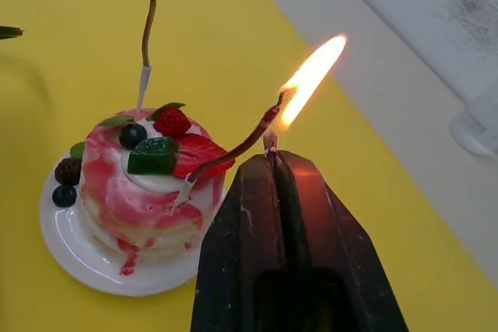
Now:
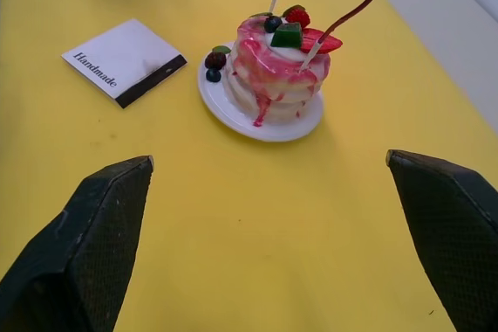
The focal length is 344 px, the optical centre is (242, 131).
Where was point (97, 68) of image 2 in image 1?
out of view
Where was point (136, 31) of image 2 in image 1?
out of view
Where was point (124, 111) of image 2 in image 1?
out of view
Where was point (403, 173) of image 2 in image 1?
on the gripper
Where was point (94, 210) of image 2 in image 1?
on the gripper
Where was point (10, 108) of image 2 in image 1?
out of view
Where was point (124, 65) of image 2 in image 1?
out of view
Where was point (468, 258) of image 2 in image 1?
on the gripper
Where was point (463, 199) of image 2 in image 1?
on the gripper
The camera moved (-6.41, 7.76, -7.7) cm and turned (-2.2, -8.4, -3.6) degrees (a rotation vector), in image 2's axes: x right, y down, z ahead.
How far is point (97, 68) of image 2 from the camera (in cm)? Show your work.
In image 1: out of view, so can't triangulate
Depth ≈ 28.8 cm
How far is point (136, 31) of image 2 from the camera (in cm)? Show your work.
In image 1: out of view, so can't triangulate
Depth ≈ 32.4 cm
